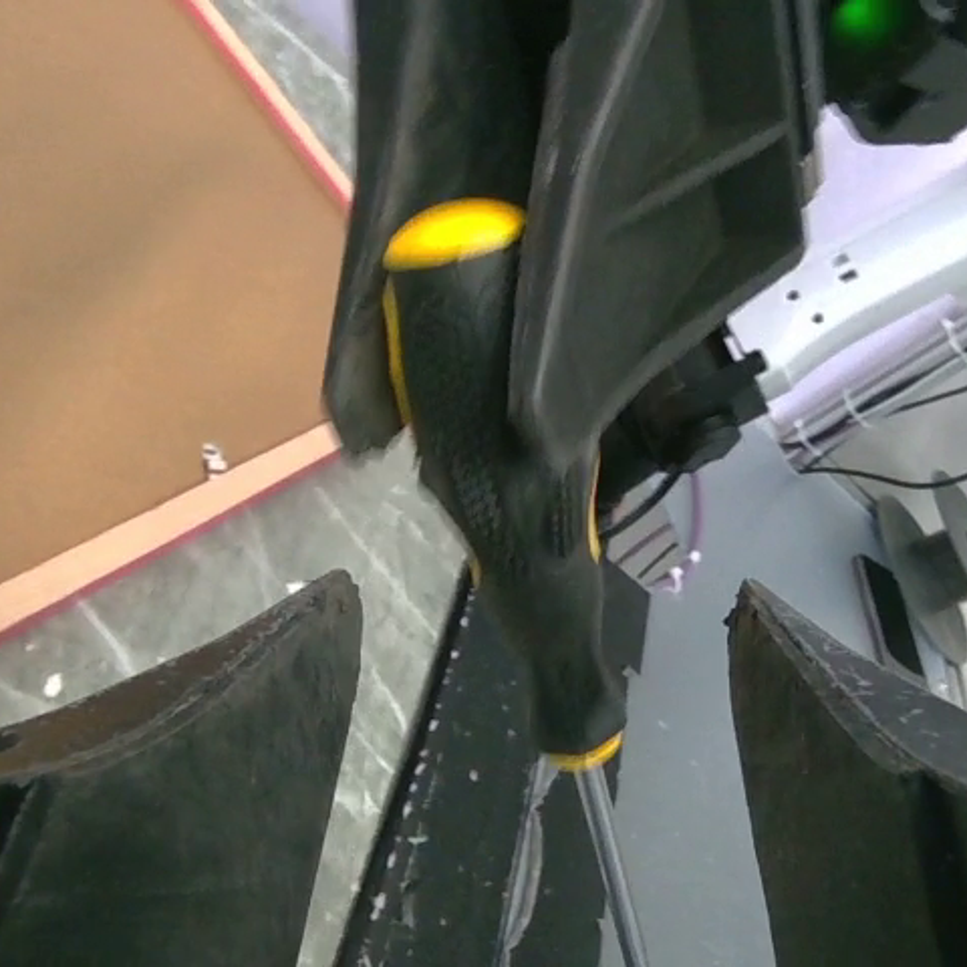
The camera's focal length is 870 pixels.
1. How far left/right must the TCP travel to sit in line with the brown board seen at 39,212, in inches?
left by 9.3 inches
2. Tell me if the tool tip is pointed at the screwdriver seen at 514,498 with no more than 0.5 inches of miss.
no
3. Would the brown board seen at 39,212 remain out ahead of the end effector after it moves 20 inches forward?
no
